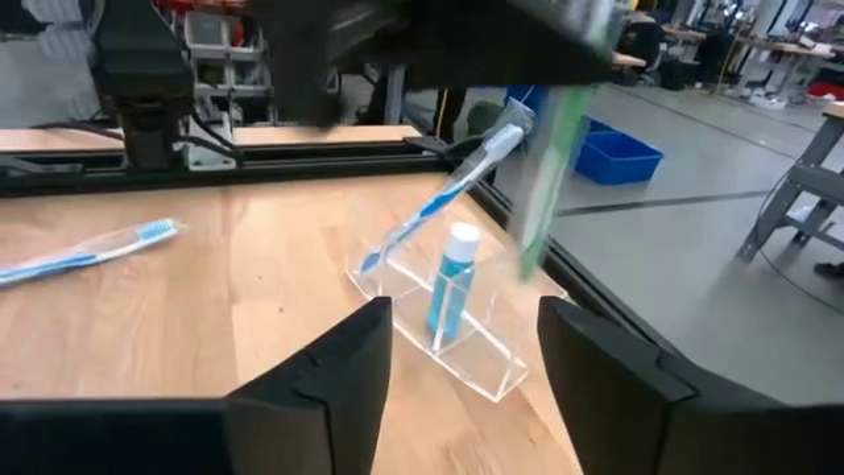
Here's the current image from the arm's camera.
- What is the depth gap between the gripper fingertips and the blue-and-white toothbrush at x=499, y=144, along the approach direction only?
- 22 centimetres
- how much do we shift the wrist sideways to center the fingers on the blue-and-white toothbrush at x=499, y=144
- right: 4 centimetres
